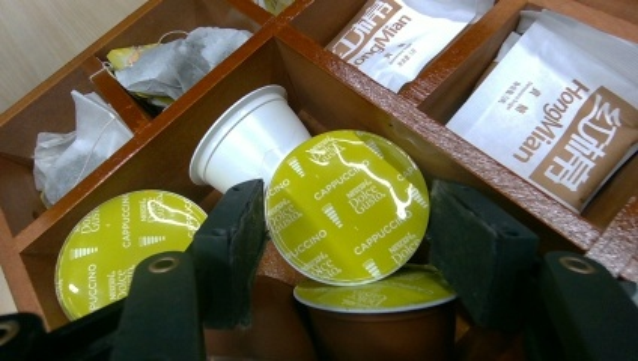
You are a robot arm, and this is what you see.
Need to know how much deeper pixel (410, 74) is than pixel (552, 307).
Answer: approximately 68 millimetres
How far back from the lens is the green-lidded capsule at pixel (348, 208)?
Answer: approximately 104 millimetres
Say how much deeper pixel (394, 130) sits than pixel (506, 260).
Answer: approximately 42 millimetres
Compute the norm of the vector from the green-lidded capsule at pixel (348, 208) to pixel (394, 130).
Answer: approximately 30 millimetres
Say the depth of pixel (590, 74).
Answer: approximately 104 millimetres
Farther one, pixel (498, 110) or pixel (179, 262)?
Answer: pixel (498, 110)
